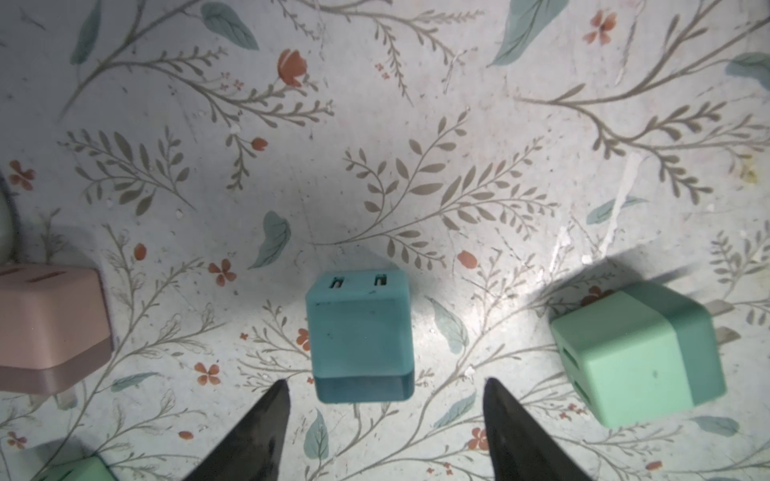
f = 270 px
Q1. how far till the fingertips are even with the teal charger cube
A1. approximately 16mm

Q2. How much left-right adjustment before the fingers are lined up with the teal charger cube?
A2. left by 9mm

